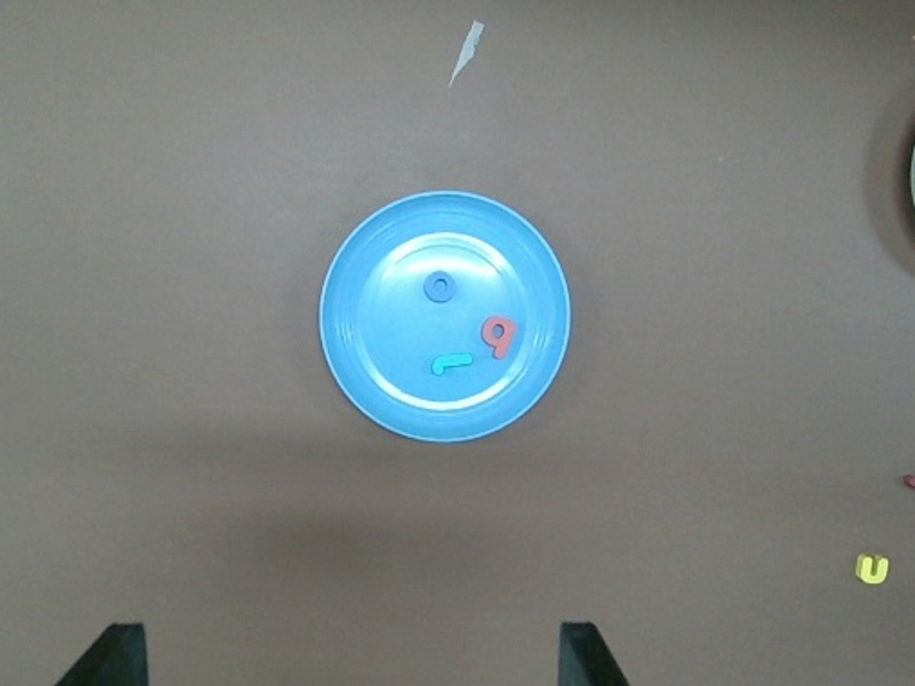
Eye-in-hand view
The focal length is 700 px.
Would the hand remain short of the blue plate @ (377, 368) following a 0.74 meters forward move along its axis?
no
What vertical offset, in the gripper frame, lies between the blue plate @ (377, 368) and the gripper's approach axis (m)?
up by 0.031 meters
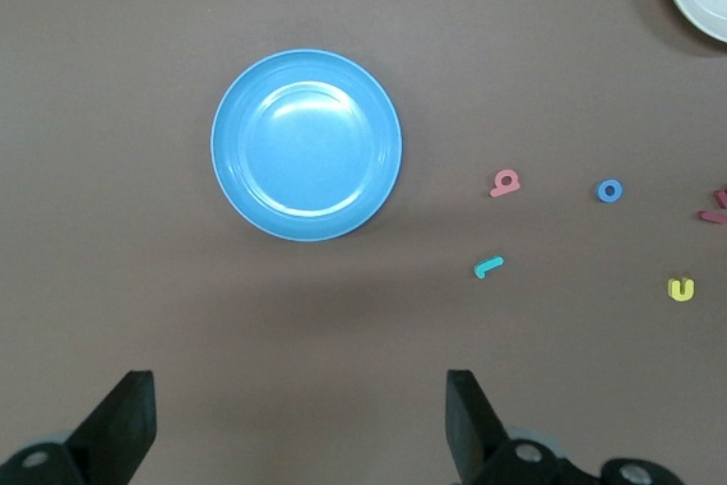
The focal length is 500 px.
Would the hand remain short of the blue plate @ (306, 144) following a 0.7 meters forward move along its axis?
no
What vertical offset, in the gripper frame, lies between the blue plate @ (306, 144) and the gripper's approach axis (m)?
up by 0.083 meters
